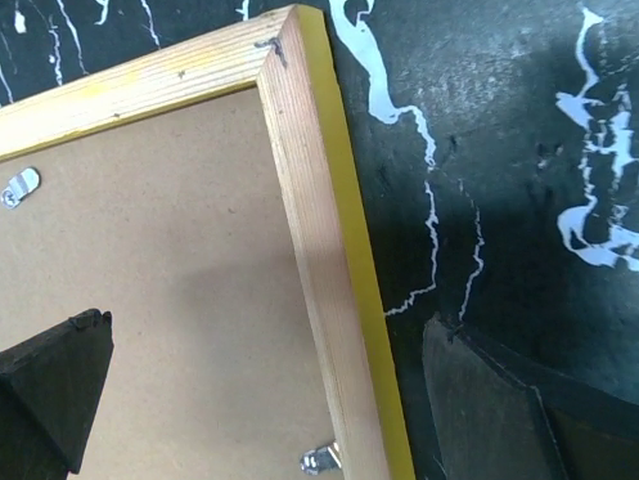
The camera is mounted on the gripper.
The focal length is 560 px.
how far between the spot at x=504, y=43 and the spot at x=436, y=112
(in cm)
Just about 2 cm.

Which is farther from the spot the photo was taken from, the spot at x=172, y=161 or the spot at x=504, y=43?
The spot at x=172, y=161 lies farther out.

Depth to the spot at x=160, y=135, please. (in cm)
Roughly 17 cm from the viewpoint.

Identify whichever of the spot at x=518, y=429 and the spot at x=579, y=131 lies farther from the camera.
The spot at x=579, y=131, it's more distant.

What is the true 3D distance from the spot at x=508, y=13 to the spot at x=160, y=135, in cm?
Somewhere around 10 cm.

